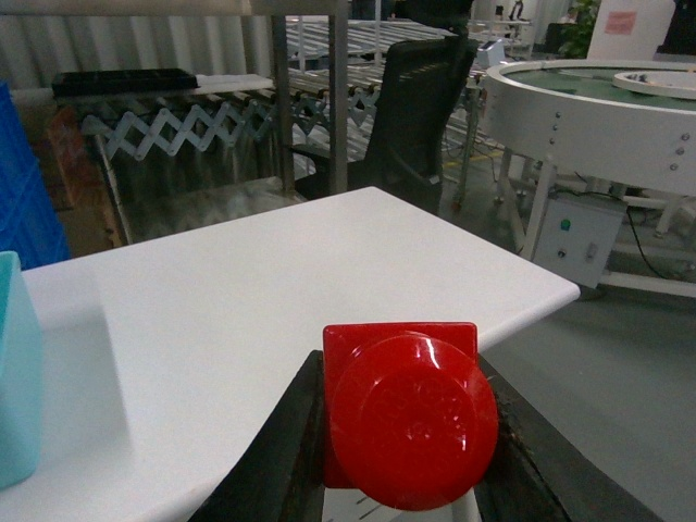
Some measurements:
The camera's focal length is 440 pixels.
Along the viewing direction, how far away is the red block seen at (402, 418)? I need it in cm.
6.9 centimetres
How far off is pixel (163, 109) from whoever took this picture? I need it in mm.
1540 millimetres
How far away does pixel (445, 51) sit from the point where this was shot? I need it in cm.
130.9 centimetres
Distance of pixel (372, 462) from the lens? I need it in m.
0.068 metres
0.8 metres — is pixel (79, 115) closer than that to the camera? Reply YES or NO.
NO
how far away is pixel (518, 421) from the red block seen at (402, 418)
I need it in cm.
2.2 centimetres
